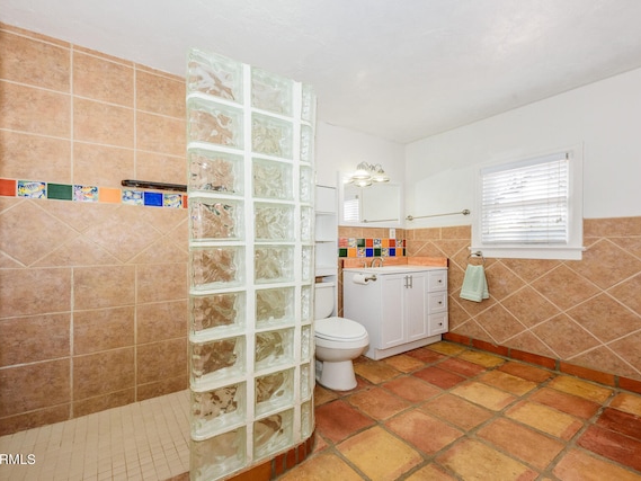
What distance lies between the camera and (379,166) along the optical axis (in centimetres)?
328

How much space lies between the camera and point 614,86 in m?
2.17

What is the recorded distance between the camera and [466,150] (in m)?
3.00

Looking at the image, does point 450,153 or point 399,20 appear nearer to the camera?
point 399,20

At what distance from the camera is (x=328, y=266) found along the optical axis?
9.02 feet

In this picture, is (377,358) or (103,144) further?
(377,358)

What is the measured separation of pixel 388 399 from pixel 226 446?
117 centimetres

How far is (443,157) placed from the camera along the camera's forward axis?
319 centimetres

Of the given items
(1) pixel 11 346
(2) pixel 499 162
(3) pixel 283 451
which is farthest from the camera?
(2) pixel 499 162

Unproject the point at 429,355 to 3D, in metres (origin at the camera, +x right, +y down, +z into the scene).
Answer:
(0.99, 1.05, 2.76)

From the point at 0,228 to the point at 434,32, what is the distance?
257cm

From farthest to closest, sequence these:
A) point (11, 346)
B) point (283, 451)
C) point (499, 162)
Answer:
point (499, 162)
point (11, 346)
point (283, 451)

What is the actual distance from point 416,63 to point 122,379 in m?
2.77

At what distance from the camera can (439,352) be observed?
2841 mm

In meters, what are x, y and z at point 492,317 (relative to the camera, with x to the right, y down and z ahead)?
(1.58, 0.70, 2.78)

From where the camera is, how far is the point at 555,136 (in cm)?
243

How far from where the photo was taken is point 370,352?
8.71 feet

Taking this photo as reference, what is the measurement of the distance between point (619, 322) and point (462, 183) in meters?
1.59

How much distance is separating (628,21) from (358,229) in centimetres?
217

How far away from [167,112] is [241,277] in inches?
59.5

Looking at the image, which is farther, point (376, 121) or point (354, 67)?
point (376, 121)

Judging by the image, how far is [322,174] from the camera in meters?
2.84

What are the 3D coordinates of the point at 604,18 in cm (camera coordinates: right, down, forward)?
(148, -116, 160)
